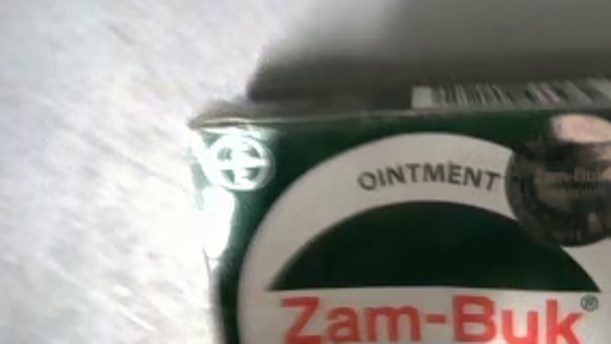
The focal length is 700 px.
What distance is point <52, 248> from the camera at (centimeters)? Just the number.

13

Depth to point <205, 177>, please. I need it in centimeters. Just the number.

9

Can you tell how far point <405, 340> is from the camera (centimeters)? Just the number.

9

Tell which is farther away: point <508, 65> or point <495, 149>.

point <508, 65>

